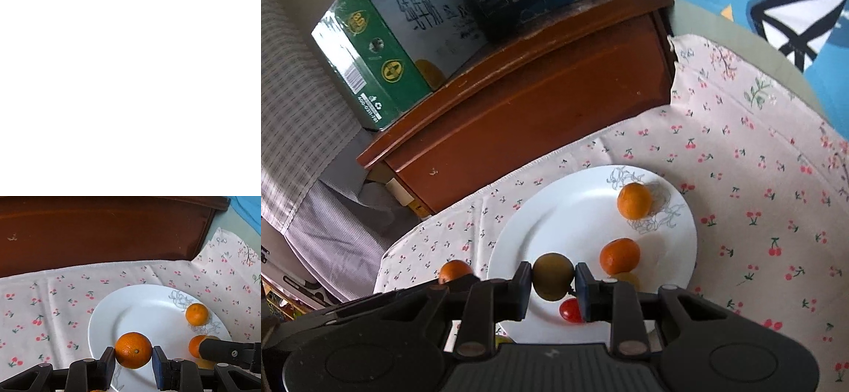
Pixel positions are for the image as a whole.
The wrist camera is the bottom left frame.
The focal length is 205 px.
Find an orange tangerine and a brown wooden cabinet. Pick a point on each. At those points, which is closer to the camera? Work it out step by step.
Orange tangerine: pixel (133, 350), depth ~ 13.9 cm
Brown wooden cabinet: pixel (85, 228), depth ~ 29.8 cm
Comparison: 13.9 < 29.8
Answer: orange tangerine
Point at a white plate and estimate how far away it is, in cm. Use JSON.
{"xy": [134, 310], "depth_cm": 29.3}
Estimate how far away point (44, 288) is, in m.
0.291
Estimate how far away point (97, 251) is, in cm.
33.9
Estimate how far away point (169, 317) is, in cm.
30.0
